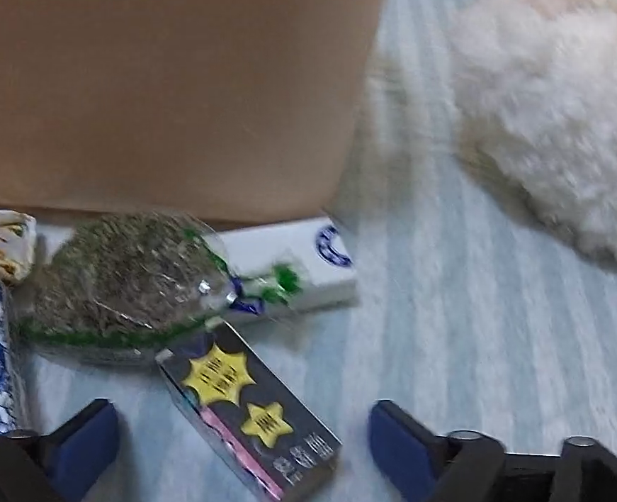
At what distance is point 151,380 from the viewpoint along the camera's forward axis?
156 millimetres

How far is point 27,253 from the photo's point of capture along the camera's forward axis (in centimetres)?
17.0

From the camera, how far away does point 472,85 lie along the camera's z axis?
0.209 meters

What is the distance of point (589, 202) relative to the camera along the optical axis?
208 millimetres

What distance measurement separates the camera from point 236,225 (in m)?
0.198

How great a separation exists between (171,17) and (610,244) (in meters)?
0.205

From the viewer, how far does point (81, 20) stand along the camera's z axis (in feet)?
0.421

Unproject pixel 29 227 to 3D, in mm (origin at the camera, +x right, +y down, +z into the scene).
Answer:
(-104, -10, 178)

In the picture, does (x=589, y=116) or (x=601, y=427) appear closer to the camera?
(x=601, y=427)

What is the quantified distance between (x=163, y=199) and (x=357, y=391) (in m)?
0.095

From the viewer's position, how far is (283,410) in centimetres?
13.1

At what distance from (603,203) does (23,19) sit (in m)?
0.228

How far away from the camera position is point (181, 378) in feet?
0.438

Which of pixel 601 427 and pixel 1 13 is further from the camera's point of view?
pixel 601 427

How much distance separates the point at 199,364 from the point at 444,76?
0.861 ft

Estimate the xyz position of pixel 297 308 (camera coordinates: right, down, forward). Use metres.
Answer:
(-0.004, 0.019, 0.179)

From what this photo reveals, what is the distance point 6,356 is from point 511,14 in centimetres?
23.7

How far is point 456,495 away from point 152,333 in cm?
9.8

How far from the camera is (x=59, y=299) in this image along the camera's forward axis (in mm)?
147

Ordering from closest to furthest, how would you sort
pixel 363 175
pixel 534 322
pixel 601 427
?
pixel 601 427 < pixel 534 322 < pixel 363 175

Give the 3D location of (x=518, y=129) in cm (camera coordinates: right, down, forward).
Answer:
(8.7, -5.1, 20.3)

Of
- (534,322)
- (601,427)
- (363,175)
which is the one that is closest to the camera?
(601,427)
